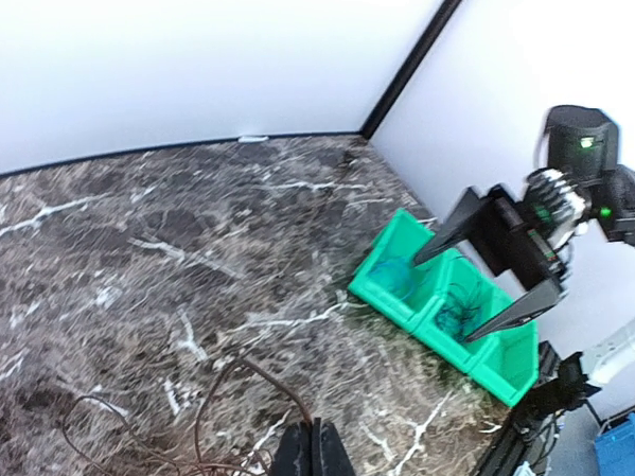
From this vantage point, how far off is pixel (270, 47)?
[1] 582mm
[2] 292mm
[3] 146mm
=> 1
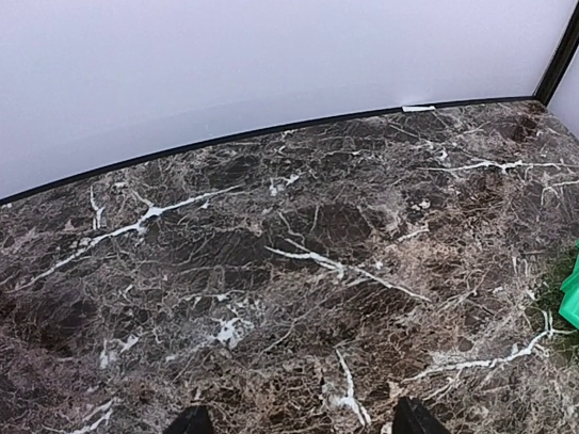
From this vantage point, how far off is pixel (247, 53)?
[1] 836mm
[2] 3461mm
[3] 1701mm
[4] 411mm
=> 4
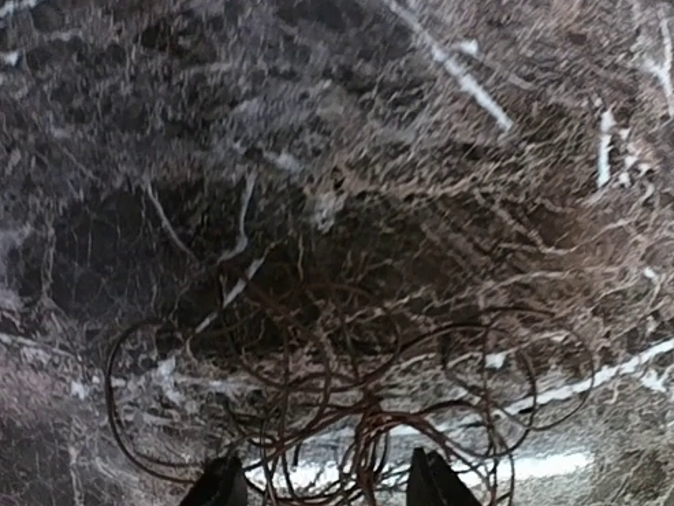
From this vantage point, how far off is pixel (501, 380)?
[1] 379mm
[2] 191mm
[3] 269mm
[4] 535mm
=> 2
